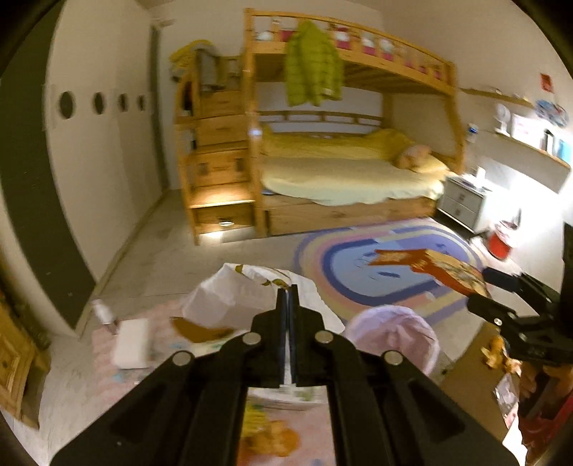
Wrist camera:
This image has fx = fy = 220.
Depth estimate for the spot at x=378, y=127, please.
1. 4.5 m 2. 2.6 m 3. 0.8 m 4. 1.4 m
2
Compare the spot at x=413, y=154 with the spot at x=273, y=195: which one is closer to the camera?
1. the spot at x=273, y=195 2. the spot at x=413, y=154
1
distance from camera to the spot at x=162, y=156?
1. 6.8 m 2. 12.2 m 3. 2.1 m 4. 3.8 m
3
Which of these two is further from the camera: the spot at x=360, y=186, the spot at x=171, y=115?
1. the spot at x=360, y=186 2. the spot at x=171, y=115
2
